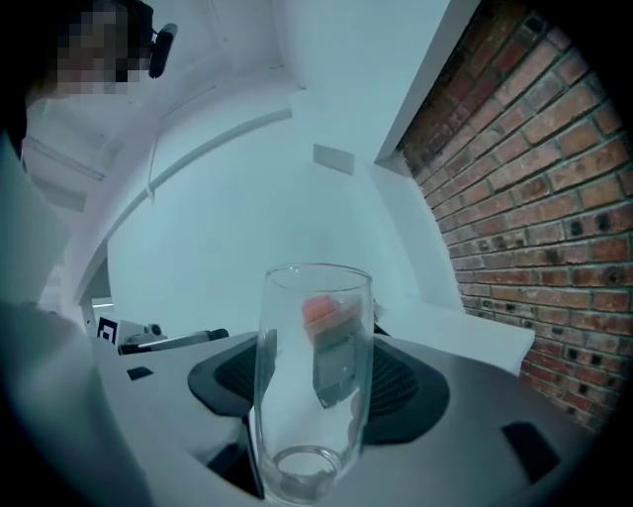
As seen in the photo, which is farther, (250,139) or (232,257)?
(250,139)

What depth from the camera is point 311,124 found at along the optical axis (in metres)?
0.701

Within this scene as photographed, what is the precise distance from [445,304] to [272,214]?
94.2 cm

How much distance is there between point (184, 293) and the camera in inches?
27.48

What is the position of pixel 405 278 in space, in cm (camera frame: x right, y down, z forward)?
(40.6, 11.3, 62.5)

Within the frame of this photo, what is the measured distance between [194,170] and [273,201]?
0.707 metres

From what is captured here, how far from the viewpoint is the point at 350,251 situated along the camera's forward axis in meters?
0.718

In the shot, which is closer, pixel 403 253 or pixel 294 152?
pixel 403 253

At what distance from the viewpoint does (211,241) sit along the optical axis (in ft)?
2.401

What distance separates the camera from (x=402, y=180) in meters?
0.598

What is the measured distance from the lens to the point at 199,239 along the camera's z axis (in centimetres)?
73.5

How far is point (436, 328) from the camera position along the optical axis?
0.353 metres

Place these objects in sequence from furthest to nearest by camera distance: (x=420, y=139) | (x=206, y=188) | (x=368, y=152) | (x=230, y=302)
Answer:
(x=206, y=188), (x=230, y=302), (x=368, y=152), (x=420, y=139)

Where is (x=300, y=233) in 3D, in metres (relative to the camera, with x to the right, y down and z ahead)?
(-0.083, -0.104, 0.731)

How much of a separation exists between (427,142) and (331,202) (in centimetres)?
51.2

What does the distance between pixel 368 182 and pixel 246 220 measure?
2.112 feet

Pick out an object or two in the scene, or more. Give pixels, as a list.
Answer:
- glass cup (315, 387)

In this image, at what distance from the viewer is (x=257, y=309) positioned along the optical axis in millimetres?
684
